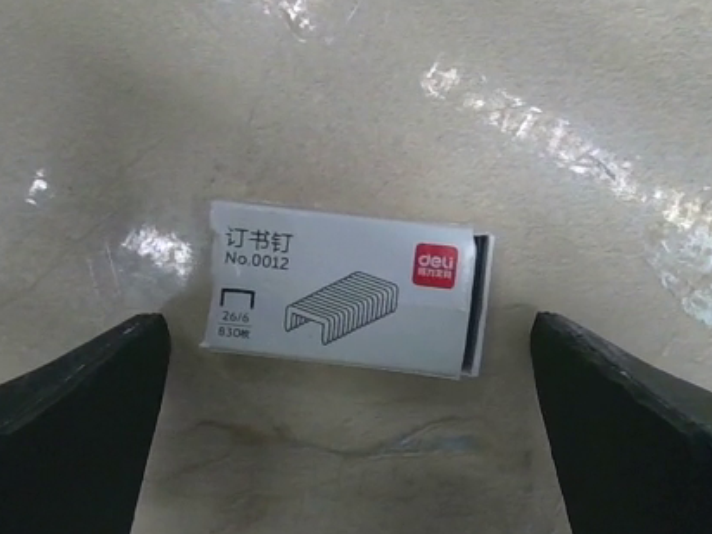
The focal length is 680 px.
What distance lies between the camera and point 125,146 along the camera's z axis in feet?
0.49

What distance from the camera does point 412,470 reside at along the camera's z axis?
6.24 inches

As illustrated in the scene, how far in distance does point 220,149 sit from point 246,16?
2.9 cm

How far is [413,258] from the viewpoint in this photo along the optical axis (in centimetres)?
13.6

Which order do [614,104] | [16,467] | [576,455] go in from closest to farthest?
[16,467] < [576,455] < [614,104]

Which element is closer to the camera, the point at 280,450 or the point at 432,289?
the point at 432,289

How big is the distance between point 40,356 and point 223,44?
83 mm

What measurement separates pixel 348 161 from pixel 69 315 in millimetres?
73

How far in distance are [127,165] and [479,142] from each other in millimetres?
78

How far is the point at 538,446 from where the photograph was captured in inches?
6.16

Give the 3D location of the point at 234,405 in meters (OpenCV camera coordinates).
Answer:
(-0.028, 0.032, 0.158)

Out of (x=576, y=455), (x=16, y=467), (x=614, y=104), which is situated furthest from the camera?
(x=614, y=104)

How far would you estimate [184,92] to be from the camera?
5.84 inches

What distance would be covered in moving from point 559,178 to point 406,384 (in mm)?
57

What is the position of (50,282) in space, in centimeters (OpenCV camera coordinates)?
(-7.0, 0.4, 15.5)

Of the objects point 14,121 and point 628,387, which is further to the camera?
point 14,121

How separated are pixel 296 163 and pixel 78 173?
4.9cm

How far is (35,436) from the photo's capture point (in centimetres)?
9.0

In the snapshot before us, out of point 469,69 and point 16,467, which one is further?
point 469,69

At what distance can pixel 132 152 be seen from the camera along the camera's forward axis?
150mm

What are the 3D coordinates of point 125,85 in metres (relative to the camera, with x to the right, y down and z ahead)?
(-0.051, -0.040, 0.148)

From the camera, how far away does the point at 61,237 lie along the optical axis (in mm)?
154

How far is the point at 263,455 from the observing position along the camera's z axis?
0.522ft
